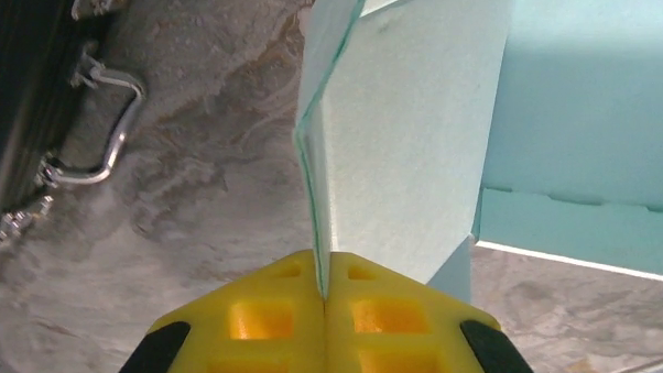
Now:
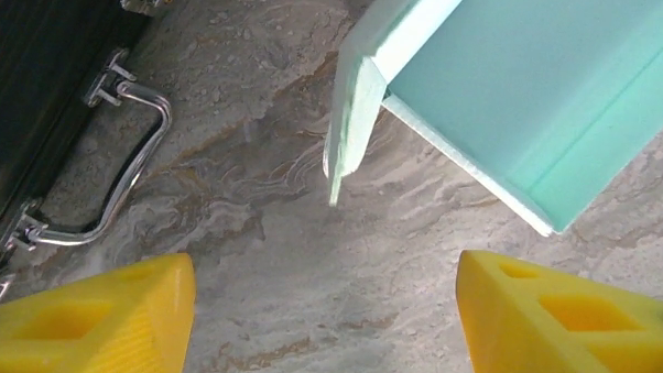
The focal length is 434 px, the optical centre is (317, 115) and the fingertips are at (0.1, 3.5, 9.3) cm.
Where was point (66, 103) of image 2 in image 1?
[51, 87]
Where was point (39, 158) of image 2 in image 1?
[41, 126]
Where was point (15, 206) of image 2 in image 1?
[36, 154]
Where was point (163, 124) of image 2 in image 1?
[137, 99]
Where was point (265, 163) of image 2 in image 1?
[224, 131]
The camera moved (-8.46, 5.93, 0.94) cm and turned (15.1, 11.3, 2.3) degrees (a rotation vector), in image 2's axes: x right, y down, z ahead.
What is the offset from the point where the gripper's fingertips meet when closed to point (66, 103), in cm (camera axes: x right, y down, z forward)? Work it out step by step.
In image 1: (51, 87)
Lens distortion: small
Corrected for the turn = (51, 87) rotated by (-15.1, -11.3, -2.3) degrees = (-92, 223)
Shift in x = -92 - 66 = -158 px
Pixels from centre = -92 - 317 = -409 px
Depth = (focal length · move right - pixels from centre · move ahead) / shift = (434 · (-8.46) - (-409) · 0.94) / (-158) = (-3671.64 - (-384.46)) / (-158) = -3287.18 / (-158) = 20.8 cm
Right of the camera = (x - centre x) · depth / focal length = (66 - 317) · 20.8 / 434 = -12.0 cm
Down from the camera = (y - centre y) · depth / focal length = (103 - 115) · 20.8 / 434 = -0.6 cm
Offset = (right, down, depth) - fingertips = (-12.0, -0.6, 20.8) - (0.1, 3.5, 9.3) = (-12.1, -4.1, 11.5) cm
Would closing now pinch that exact spot? no
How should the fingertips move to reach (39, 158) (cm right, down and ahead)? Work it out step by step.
In image 1: (41, 126)
Lens distortion: small
Corrected for the turn = (41, 126) rotated by (-15.1, -11.3, -2.3) degrees = (-115, 273)
Shift in x = -115 - 39 = -154 px
Pixels from centre = -115 - 317 = -432 px
Depth = (focal length · move right - pixels from centre · move ahead) / shift = (434 · (-8.46) - (-432) · 0.94) / (-154) = (-3671.64 - (-406.08)) / (-154) = -3265.56 / (-154) = 21.2 cm
Right of the camera ≈ -13.8 cm
Down from the camera ≈ 2.2 cm
Offset = (right, down, depth) - fingertips = (-13.8, 2.2, 21.2) - (0.1, 3.5, 9.3) = (-13.9, -1.3, 11.9) cm
Would closing now pinch that exact spot? no
